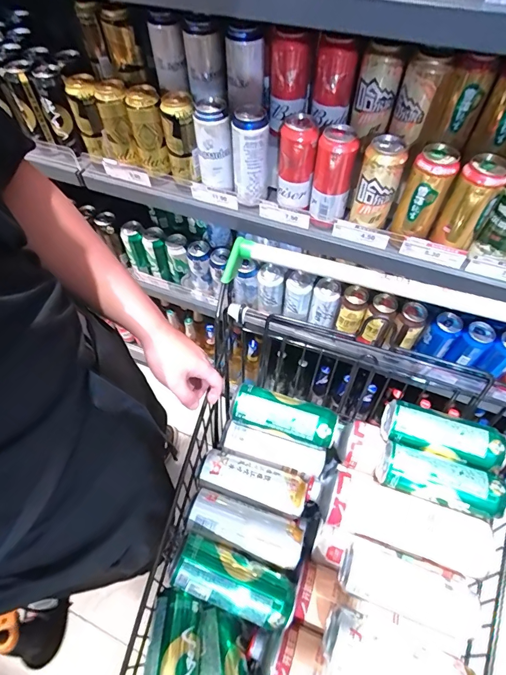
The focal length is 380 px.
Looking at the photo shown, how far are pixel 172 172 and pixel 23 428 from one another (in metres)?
0.64

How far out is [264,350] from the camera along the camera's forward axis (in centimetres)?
119.2

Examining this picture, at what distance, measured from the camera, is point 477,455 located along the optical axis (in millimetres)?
545

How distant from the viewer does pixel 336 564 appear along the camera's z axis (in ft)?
1.82

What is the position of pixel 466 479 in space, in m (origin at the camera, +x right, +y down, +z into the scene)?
(0.296, 0.196, 0.521)

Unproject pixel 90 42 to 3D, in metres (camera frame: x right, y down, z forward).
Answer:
(-0.314, -0.568, 0.726)

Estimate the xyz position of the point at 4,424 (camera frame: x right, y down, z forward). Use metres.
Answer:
(-0.178, 0.062, 0.269)

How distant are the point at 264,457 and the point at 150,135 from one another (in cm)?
64.2

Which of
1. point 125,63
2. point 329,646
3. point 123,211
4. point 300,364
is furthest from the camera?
point 300,364

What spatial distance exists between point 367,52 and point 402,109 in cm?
10.1

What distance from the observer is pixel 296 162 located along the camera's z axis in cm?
66.4

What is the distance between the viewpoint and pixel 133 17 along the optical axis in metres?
0.71

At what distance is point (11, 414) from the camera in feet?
0.90

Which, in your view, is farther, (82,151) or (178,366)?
(82,151)

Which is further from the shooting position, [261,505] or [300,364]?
[300,364]

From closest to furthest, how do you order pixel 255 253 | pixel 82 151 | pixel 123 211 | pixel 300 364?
1. pixel 255 253
2. pixel 82 151
3. pixel 123 211
4. pixel 300 364

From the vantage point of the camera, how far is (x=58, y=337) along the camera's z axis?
1.048 ft

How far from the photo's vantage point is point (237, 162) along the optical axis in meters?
0.71

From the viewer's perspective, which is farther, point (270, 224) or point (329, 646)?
point (270, 224)

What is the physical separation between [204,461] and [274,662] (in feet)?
0.90

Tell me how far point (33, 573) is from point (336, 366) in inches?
34.57

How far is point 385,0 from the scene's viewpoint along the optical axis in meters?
0.45

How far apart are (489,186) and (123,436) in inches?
24.04
